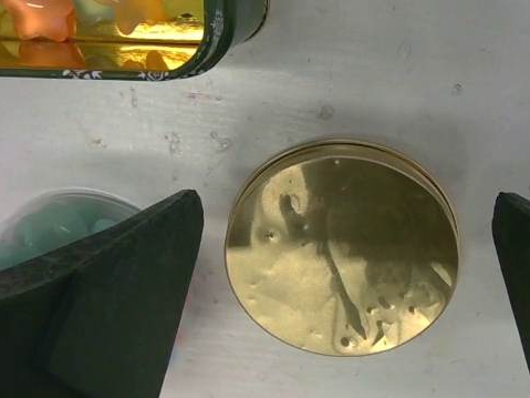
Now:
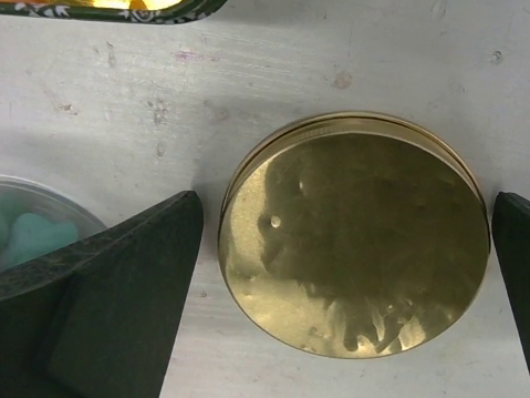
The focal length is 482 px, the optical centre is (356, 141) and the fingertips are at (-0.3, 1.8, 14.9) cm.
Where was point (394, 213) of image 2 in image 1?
[375, 226]
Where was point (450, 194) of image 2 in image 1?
[425, 209]
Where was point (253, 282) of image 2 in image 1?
[256, 287]
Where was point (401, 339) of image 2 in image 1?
[386, 339]
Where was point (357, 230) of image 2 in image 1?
[343, 240]
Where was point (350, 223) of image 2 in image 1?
[336, 234]
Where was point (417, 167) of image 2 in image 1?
[394, 187]
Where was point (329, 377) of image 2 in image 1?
[327, 376]
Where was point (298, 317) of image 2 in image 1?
[296, 319]
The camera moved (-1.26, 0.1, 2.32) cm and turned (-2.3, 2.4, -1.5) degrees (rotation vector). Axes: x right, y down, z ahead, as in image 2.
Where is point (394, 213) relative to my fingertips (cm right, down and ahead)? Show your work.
Match in image 1: (375, 226)
Lens distortion: small
Without the rotation = (375, 226) rotated by (2.3, -2.4, 1.5) degrees = (353, 206)
Shift in x = 353 - 394 = -41 px
Pixels from centre = 353 - 356 = -3 px
Depth = (focal length * move right - pixels from centre * move ahead) / shift = (482 * (-1.26) - (-3) * 2.32) / (-41) = (-607.32 - (-6.96)) / (-41) = -600.36 / (-41) = 14.6 cm
Right of the camera = (x - centre x) * depth / focal length = (394 - 356) * 14.6 / 482 = 1.2 cm
Down from the camera = (y - centre y) * depth / focal length = (213 - 141) * 14.6 / 482 = 2.2 cm
From the fingertips = (right, down, depth) - fingertips = (1.2, 2.2, 14.6) - (-0.3, 1.8, 14.9) = (1.5, 0.4, -0.3) cm
Is that point where the fingertips would close? yes
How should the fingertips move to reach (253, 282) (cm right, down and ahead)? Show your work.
Match in image 1: (256, 287)
Lens distortion: small
Without the rotation = (256, 287) rotated by (2.3, -2.4, 1.5) degrees = (232, 265)
Shift in x = 232 - 253 = -21 px
Pixels from centre = 232 - 356 = -124 px
Depth = (focal length * move right - pixels from centre * move ahead) / shift = (482 * (-1.26) - (-124) * 2.32) / (-21) = (-607.32 - (-287.68)) / (-21) = -319.64 / (-21) = 15.2 cm
Right of the camera = (x - centre x) * depth / focal length = (253 - 356) * 15.2 / 482 = -3.2 cm
Down from the camera = (y - centre y) * depth / focal length = (282 - 141) * 15.2 / 482 = 4.4 cm
From the fingertips = (right, down, depth) - fingertips = (-3.2, 4.4, 15.2) - (-0.3, 1.8, 14.9) = (-2.9, 2.6, 0.3) cm
Is that point where the fingertips would close? no
